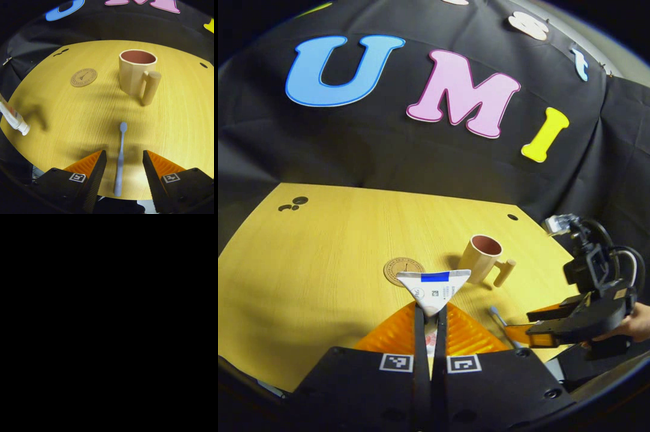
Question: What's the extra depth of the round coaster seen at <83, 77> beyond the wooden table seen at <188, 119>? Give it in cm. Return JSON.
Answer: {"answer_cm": 13.5}

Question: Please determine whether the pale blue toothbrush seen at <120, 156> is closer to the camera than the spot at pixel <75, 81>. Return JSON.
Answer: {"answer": true}

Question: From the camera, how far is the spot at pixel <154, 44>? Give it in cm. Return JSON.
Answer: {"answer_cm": 41.8}

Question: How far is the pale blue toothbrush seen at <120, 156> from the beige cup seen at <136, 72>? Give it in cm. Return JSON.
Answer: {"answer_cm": 17.8}

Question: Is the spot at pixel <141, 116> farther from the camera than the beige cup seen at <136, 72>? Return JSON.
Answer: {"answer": true}

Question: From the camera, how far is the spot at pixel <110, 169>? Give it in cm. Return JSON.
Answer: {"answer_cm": 14.7}

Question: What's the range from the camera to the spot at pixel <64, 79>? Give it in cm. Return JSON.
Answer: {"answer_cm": 31.4}

